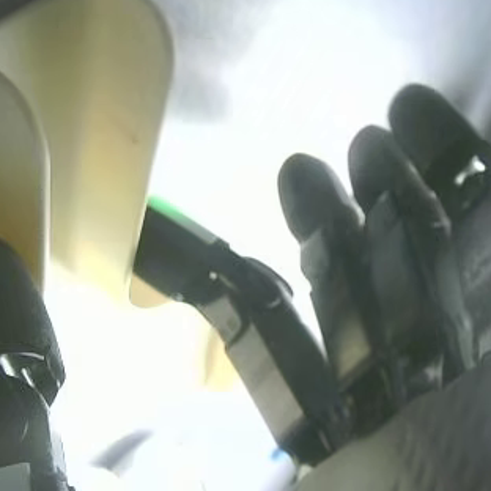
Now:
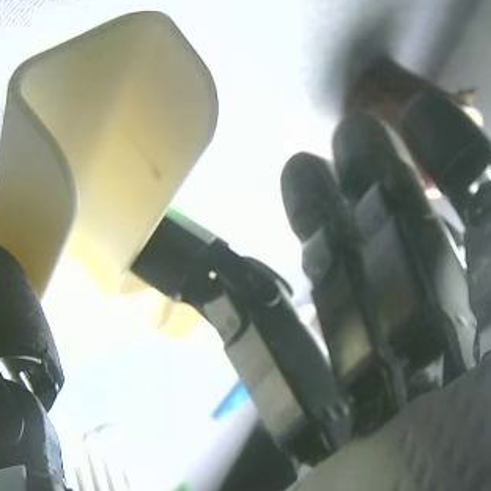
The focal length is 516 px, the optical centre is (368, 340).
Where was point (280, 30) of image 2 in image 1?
[385, 114]
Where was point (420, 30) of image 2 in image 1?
[481, 108]
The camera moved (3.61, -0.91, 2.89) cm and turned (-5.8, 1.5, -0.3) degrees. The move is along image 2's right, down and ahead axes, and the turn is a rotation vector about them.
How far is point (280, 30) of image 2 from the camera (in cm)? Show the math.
Same point in image 1: (385, 114)
Lens distortion: small
Without the rotation = (385, 114) rotated by (5.8, -1.5, 0.3) degrees = (373, 49)
Shift in x = 373 − 280 = 93 px
Pixels from centre = 373 − 368 = 5 px
Depth = (focal length × move right − pixels from centre × move ahead) / shift = (516 × 3.61 − 5 × 2.89) / 93 = (1862.76 − 14.45) / 93 = 1848.31 / 93 = 19.9 cm
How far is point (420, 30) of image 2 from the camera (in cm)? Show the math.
Same point in image 1: (481, 108)
Lens distortion: small
Without the rotation = (481, 108) rotated by (5.8, -1.5, 0.3) degrees = (474, 44)
Shift in x = 474 − 420 = 54 px
Pixels from centre = 474 − 368 = 106 px
Depth = (focal length × move right − pixels from centre × move ahead) / shift = (516 × 3.61 − 106 × 2.89) / 54 = (1862.76 − 306.34) / 54 = 1556.42 / 54 = 28.8 cm
